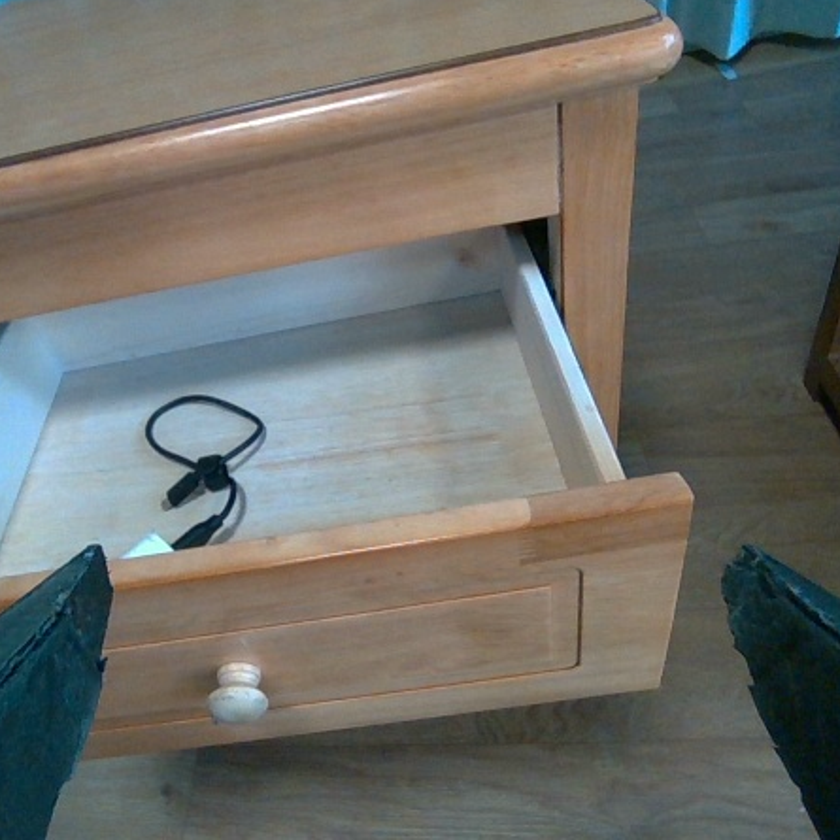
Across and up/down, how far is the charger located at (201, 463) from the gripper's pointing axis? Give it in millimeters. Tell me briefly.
Move 94 millimeters left and 191 millimeters down.
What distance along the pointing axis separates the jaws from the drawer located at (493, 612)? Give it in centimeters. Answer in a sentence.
The remaining forward travel before the fingers are even with the drawer located at (493, 612) is 14.1 centimeters.
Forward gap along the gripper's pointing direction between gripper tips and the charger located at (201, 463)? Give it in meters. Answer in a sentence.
For the fingertips to be even with the charger located at (201, 463), the arm must advance 0.294 meters.
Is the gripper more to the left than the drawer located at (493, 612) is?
yes
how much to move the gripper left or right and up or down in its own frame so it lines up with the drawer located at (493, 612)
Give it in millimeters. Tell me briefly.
The gripper should go 52 millimeters right and 156 millimeters down.
